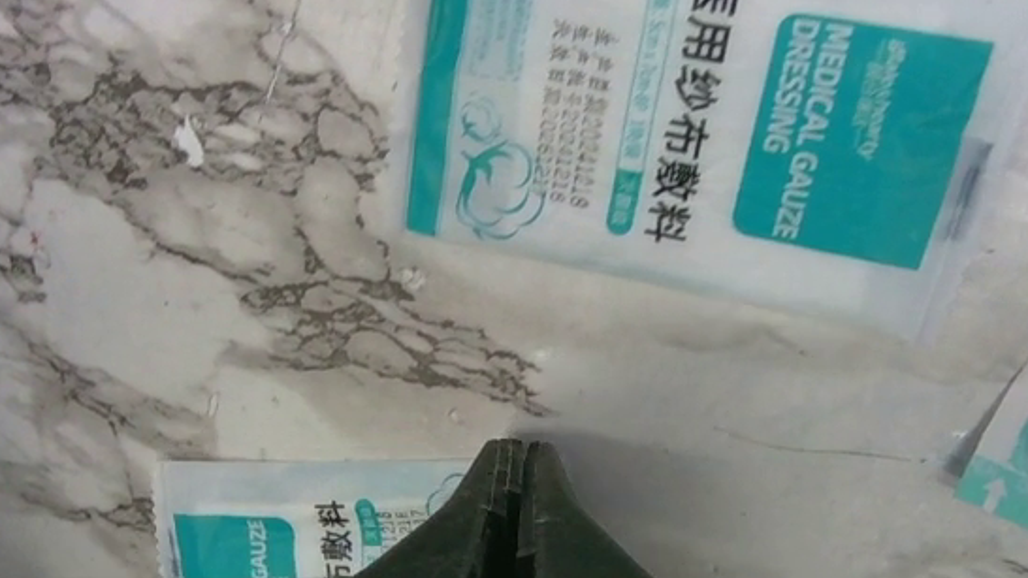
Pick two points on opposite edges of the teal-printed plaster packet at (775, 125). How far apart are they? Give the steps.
True size ≈ 10.0 cm
Opposite edges: (418, 80), (1003, 154)
Size in pixels = √((1003 − 418)² + (154 − 80)²) = 590 px
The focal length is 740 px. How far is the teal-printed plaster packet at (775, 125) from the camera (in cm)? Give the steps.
Distance from the camera = focal length × true size / size in pixels = 740 × 10.0 / 590 = 12.5 cm
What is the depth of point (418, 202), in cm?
14.2
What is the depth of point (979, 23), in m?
0.113
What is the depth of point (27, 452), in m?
0.186
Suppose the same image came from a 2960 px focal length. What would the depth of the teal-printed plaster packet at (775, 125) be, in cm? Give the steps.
Distance from the camera = focal length × true size / size in pixels = 2960 × 10.0 / 590 = 50.2 cm
